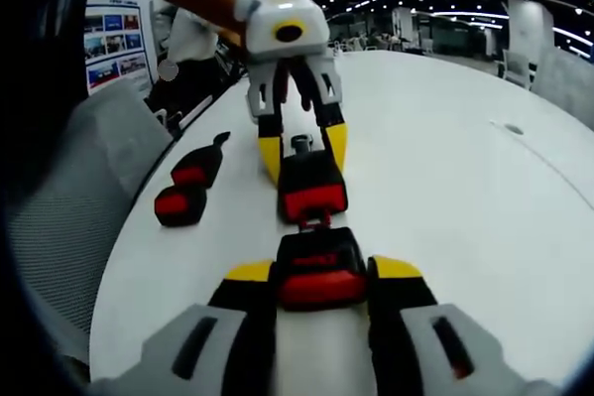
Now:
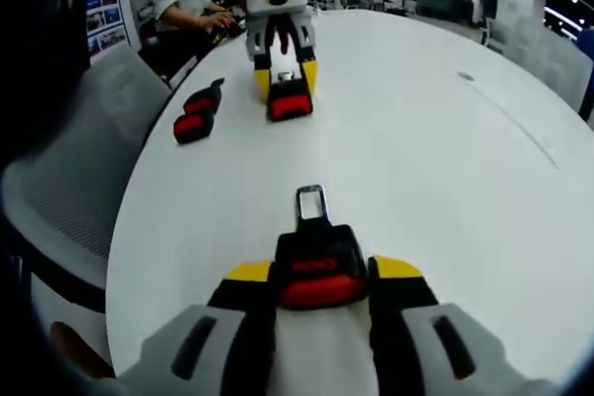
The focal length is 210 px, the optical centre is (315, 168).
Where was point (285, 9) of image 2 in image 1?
[298, 49]
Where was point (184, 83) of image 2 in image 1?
[188, 132]
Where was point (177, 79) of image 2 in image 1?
[185, 122]
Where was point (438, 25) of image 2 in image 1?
[455, 62]
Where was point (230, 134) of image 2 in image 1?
[224, 227]
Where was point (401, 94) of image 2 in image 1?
[452, 169]
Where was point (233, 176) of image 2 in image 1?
hidden
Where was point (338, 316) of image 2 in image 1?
moved
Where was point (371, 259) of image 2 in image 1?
on the gripper
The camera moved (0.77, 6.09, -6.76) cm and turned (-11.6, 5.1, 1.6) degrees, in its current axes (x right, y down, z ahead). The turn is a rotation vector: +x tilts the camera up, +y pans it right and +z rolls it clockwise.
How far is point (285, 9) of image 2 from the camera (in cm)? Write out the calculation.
In image 1: (298, 49)
Lens distortion: too large to triangulate
Estimated depth ≈ 20.3 cm
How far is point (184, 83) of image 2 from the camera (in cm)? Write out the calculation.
In image 1: (188, 132)
Lens distortion: too large to triangulate
Estimated depth ≈ 42.8 cm
